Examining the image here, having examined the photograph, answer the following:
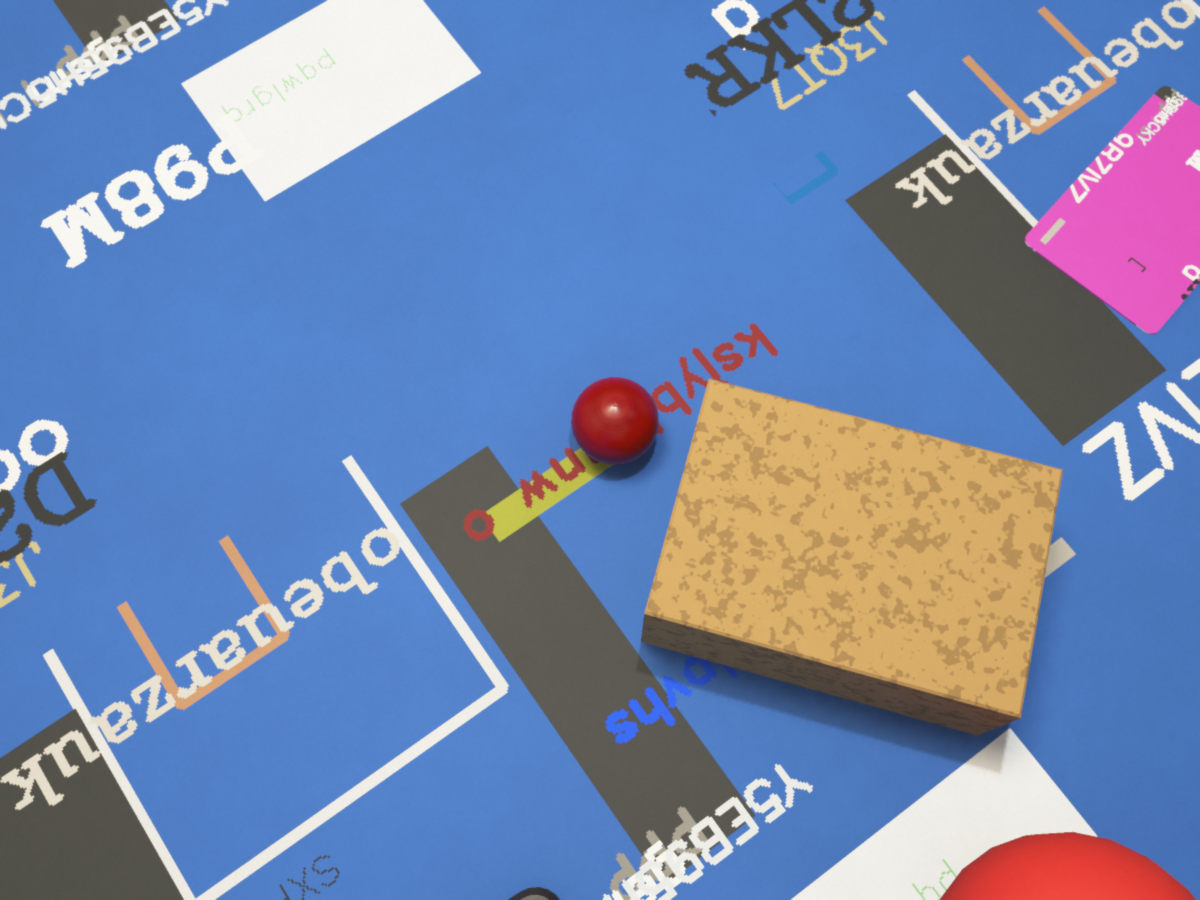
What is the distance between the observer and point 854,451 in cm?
36.1

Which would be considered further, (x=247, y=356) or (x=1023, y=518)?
(x=247, y=356)

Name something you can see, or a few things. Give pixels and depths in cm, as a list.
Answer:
- ball (614, 420): 38.2 cm
- card (1134, 216): 43.3 cm

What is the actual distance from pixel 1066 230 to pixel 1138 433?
7.6 cm

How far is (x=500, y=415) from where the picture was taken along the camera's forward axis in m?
0.412

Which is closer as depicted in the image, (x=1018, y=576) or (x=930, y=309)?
(x=1018, y=576)

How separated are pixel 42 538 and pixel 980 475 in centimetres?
29.0

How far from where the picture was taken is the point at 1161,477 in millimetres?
403

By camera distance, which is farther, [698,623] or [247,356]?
[247,356]

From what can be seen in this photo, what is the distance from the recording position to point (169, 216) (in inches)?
17.20

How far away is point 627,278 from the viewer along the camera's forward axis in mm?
428

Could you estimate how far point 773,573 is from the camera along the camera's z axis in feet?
1.145

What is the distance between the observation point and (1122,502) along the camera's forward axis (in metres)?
0.401

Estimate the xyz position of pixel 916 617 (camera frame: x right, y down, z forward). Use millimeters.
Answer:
(87, 46, 345)

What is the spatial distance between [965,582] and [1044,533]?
27 mm

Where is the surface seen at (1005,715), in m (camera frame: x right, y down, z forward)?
(0.110, 0.072, 0.339)

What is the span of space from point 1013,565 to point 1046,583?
0.165 feet

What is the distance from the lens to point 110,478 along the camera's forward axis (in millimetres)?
406
